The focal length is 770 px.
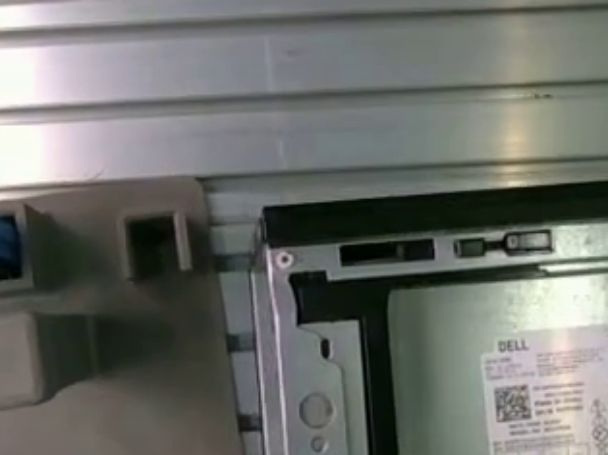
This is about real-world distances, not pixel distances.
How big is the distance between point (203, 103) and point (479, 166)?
142 mm

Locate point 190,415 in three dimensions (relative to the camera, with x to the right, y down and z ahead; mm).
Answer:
(-55, 91, 361)

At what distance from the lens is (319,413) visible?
204 mm

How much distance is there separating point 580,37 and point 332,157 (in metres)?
0.14

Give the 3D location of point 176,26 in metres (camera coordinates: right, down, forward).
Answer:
(-0.064, -0.101, 0.389)

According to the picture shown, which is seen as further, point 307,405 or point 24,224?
point 24,224

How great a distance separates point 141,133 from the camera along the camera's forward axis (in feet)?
1.25

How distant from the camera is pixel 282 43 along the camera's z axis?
393 mm

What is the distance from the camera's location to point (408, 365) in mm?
221

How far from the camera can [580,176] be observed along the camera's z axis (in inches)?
15.73

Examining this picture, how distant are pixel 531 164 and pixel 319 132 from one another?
4.28 inches

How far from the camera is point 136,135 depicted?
380 millimetres

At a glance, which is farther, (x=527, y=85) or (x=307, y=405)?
(x=527, y=85)

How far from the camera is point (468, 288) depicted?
225 millimetres

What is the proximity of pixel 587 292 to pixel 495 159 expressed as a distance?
17.6cm

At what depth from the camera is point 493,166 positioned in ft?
1.30

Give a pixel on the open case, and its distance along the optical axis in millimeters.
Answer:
(292, 398), 204 millimeters

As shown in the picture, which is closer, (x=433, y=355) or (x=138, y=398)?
(x=433, y=355)
